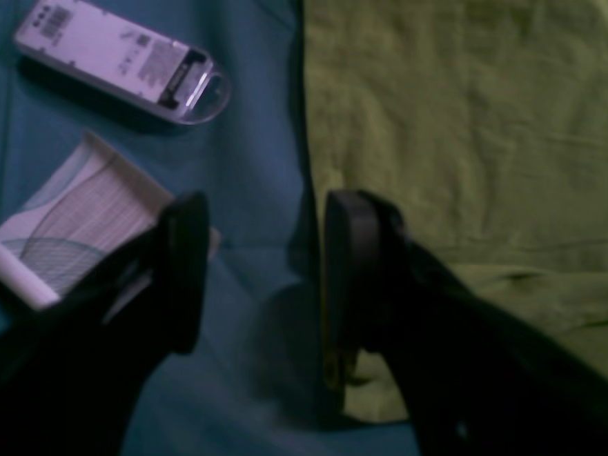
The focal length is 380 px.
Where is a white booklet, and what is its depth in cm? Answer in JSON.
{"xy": [95, 205], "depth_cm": 23.5}
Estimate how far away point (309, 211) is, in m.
0.23
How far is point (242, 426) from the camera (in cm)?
20.8
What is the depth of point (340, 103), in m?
0.24
